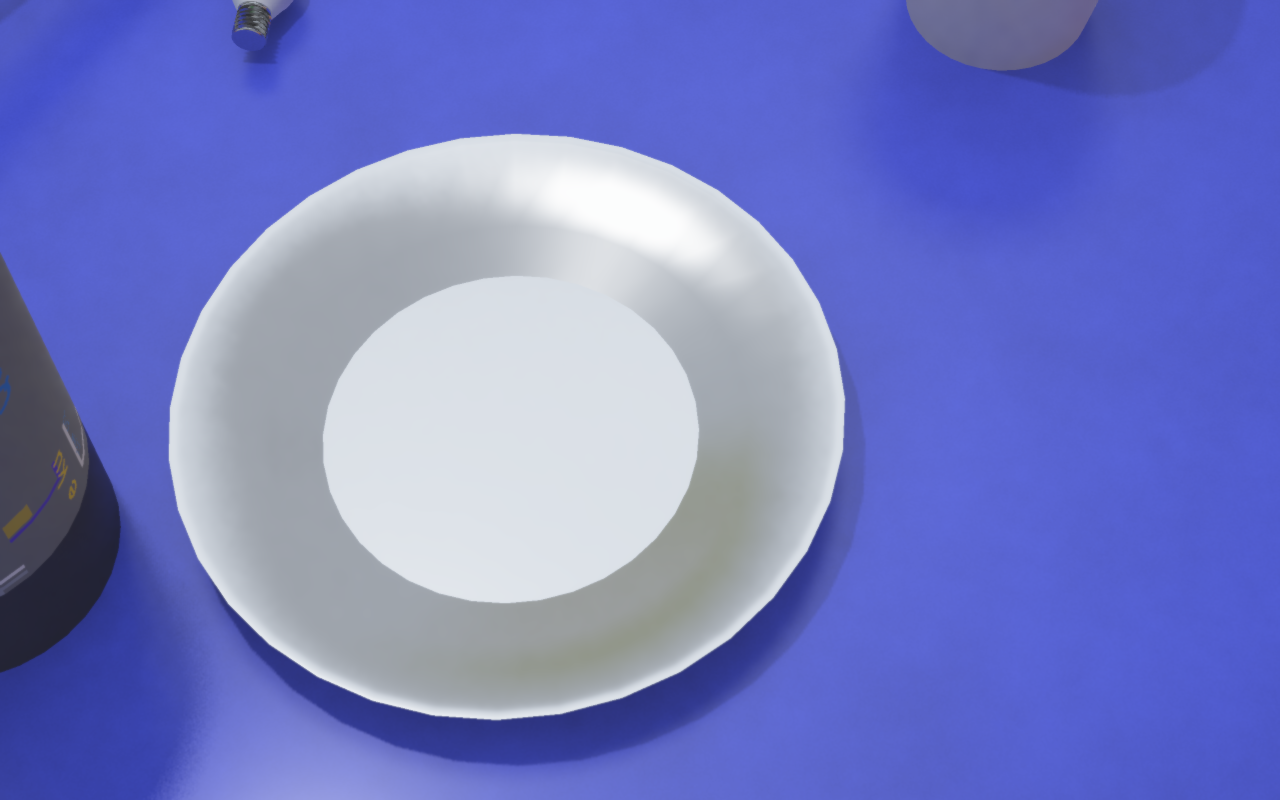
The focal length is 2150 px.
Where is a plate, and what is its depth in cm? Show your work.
Pixel: (506, 426)
Opposite edges: (170, 409), (842, 444)
Apparent size = sqrt((842 - 170)**2 + (444 - 409)**2) = 673 px
Actual size ~ 19.8 cm
Depth = focal length * actual size / apparent size = 2150 * 19.8 / 673 = 63.3 cm
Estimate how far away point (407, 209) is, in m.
0.680
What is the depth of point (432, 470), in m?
0.645
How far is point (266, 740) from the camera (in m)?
0.606
